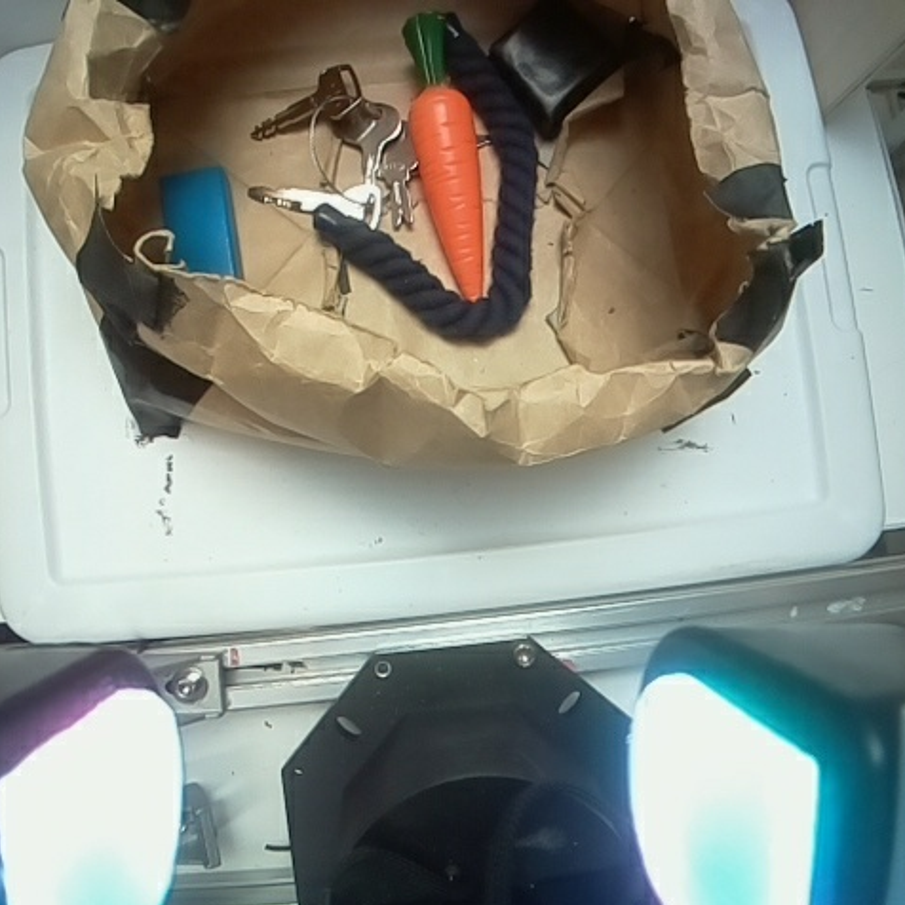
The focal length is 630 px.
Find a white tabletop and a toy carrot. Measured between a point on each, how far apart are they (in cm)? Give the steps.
White tabletop: at (436, 523), depth ≈ 28.6 cm
Toy carrot: at (453, 166), depth ≈ 26.8 cm
Offset across the image ≈ 15.6 cm
Depth offset = 28.6 - 26.8 = 1.8 cm
Straight-line distance = √(offset across the image² + depth offset²) = √(15.6² + 1.8²) = 15.7 cm
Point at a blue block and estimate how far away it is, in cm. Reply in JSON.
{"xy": [204, 223], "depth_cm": 27.8}
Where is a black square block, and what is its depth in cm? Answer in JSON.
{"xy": [561, 65], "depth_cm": 26.7}
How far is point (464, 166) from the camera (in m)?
0.269
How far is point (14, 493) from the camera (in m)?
0.288
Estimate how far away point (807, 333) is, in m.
0.287
